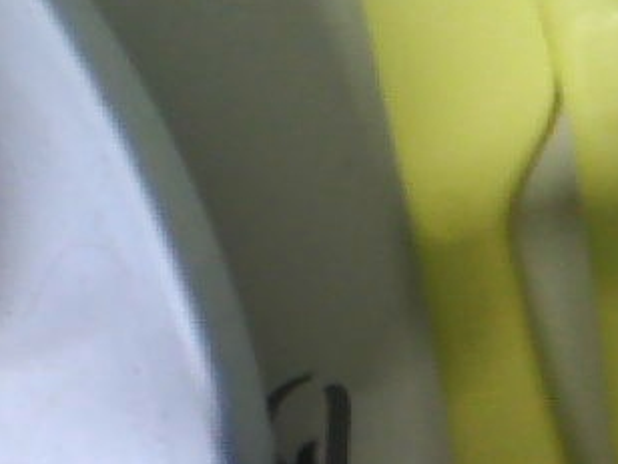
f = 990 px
Give me the depth of the spot at pixel column 406, row 229. (Unit: millimetres)
I'd say 132 millimeters.

Roughly how far is the spot at pixel column 592, row 141 from the spot at pixel column 23, row 143 in the actual scene in millimetres?
I get 78 millimeters.

Give me the difference in range between the spot at pixel column 23, row 143 and the spot at pixel column 588, row 304, the first being farther. (Unit: millimetres)
I'd say 21 millimeters.

Estimate the distance between the camera and the spot at pixel column 392, row 165. (Unit: millimetres)
About 132 millimeters.

Is the spot at pixel column 287, row 61 nearer to the camera than the spot at pixel column 592, row 141, or the other way round?
The closer one is the spot at pixel column 592, row 141.

Camera distance of the spot at pixel column 400, row 272 in millimetres?
Around 133 millimeters.

